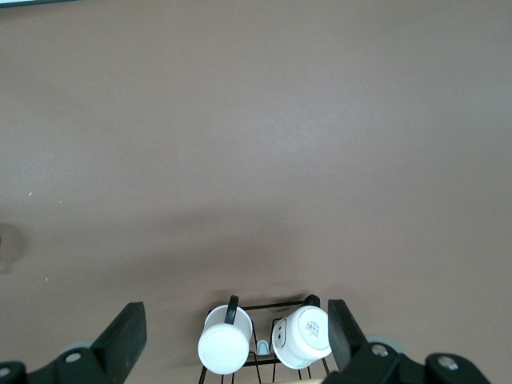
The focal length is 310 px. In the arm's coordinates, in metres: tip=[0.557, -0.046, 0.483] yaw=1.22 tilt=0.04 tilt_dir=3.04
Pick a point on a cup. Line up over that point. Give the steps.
Cup: at (222, 347)
Where the gripper would land: (252, 204)
Gap right in the image ~ -0.051 m
Gap up in the image ~ -0.228 m
Image right, in the arm's axes = (cos(yaw), sin(yaw)) = (cos(1.22), sin(1.22)) = (0.344, 0.939)
Image up, in the arm's axes = (-sin(yaw), cos(yaw)) = (-0.939, 0.344)
Move = gap right * image right + gap up * image up = -0.051 * (0.344, 0.939) + (-0.228) * (-0.939, 0.344) = (0.197, -0.126) m
Target = tip + move = (0.557, -0.046) + (0.197, -0.126) = (0.754, -0.172) m
Distance to move = sqrt(0.197**2 + (-0.126)**2) = 0.234 m
Lined up already (within 0.02 m)? 0.234 >= 0.02, so no
